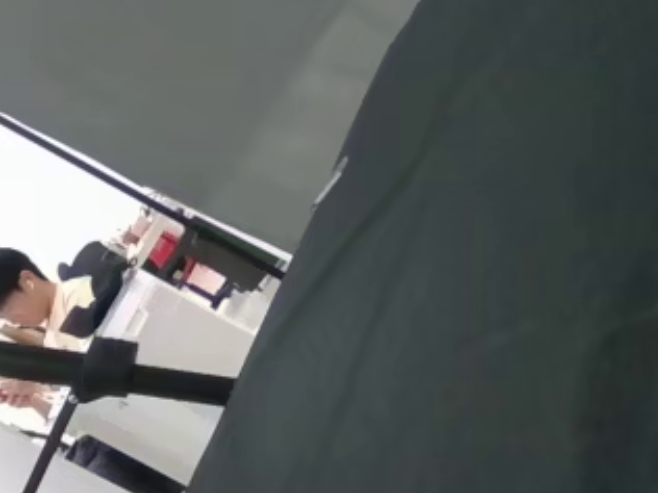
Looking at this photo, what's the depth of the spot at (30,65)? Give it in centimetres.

207.1 cm

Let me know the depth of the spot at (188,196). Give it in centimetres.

224.3 cm

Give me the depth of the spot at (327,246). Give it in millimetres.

715 mm

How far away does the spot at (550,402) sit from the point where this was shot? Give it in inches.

11.3 in

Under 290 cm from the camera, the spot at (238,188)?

yes

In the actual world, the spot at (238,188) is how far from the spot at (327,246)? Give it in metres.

1.503 m

